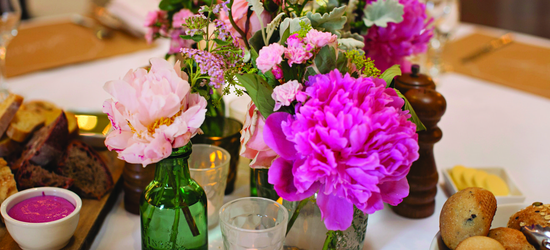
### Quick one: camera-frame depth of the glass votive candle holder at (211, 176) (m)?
About 0.559 m from the camera.

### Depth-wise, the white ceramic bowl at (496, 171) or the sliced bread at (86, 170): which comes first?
The sliced bread is closer to the camera.

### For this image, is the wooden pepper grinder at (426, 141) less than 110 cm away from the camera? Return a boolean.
true

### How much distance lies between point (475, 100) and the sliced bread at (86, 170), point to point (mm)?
636 mm

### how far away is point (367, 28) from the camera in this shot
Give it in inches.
It's 25.5 in away.

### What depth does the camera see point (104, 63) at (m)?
Its depth is about 1.017 m.

